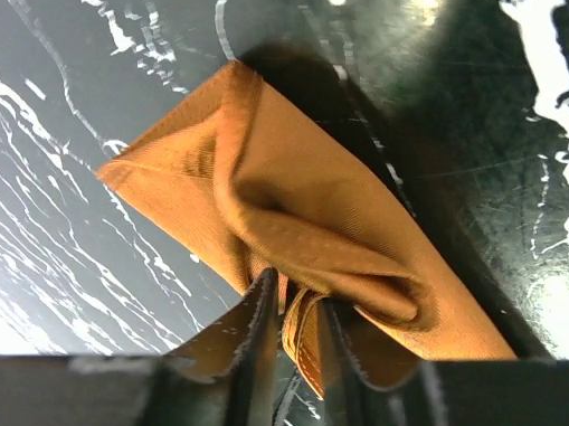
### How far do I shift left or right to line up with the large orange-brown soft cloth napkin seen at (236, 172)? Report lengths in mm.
Measured sideways from the fingers, the position of the large orange-brown soft cloth napkin seen at (236, 172) is 15 mm left.

